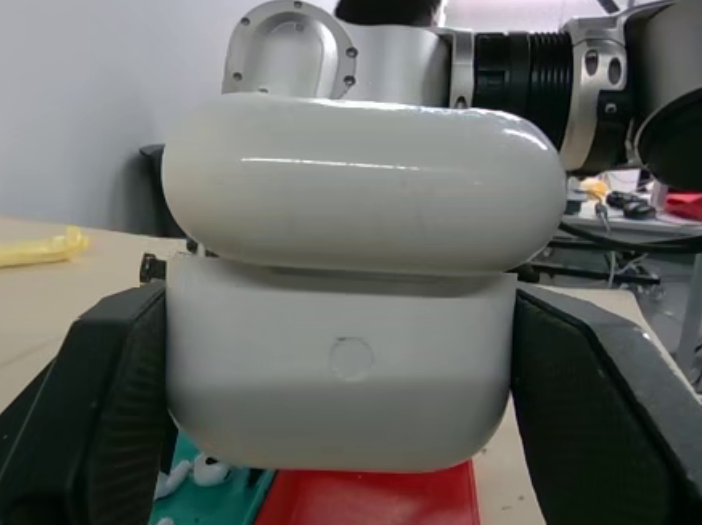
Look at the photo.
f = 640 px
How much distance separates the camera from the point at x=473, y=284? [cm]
9.0 cm.
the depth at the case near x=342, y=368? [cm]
8.6 cm.
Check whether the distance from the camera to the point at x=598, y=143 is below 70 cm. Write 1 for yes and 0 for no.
1
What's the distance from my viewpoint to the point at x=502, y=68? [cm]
26.6 cm.
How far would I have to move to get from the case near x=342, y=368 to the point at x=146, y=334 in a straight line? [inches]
1.0 in.
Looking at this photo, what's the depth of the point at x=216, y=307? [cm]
8.6 cm.
